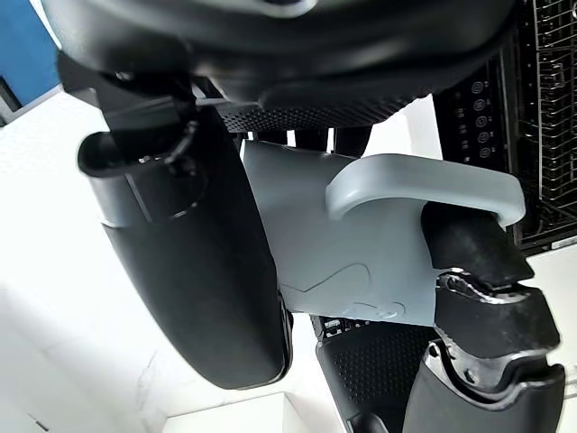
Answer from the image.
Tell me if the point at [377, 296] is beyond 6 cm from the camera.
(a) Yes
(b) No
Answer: (a)
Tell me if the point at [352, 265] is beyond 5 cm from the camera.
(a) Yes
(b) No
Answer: (a)
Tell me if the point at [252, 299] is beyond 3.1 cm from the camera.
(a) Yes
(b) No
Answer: (a)
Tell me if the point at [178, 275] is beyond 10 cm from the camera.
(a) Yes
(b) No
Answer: (b)
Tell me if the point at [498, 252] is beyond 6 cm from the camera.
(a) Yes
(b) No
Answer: (a)
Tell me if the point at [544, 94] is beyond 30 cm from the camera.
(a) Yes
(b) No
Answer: (a)
